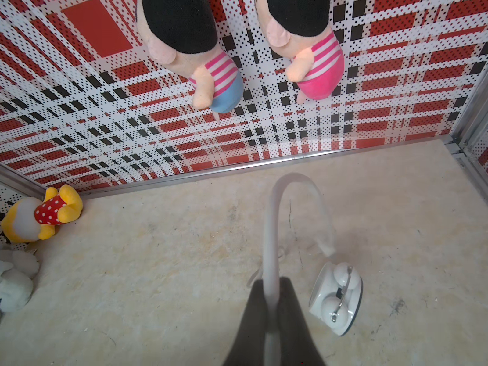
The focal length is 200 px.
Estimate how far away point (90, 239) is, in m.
0.543
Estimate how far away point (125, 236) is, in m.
0.523
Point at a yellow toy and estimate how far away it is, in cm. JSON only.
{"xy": [31, 219], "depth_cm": 55.3}
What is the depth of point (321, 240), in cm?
40.9
